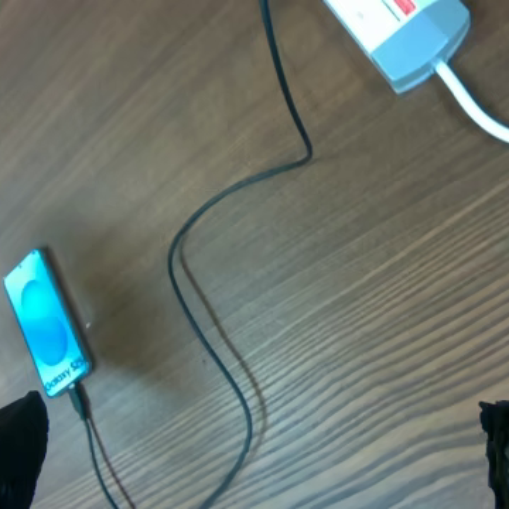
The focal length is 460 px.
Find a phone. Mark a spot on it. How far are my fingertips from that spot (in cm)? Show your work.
Where the fingertips would meet: at (267, 421), depth ≈ 9.5 cm
Phone: at (51, 331), depth ≈ 46.5 cm
Ahead = object depth - fingertip depth = 46.5 - 9.5 = 37.0 cm
Right of the fingertips ≈ -22.0 cm
Down from the fingertips ≈ 4.5 cm
Straight-line distance = √(ahead² + right² + down²) = √(37.0² + (-22.0)² + 4.5²) = 43.3 cm
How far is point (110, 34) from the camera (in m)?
0.467
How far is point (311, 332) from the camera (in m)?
0.355
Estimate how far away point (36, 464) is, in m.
0.092
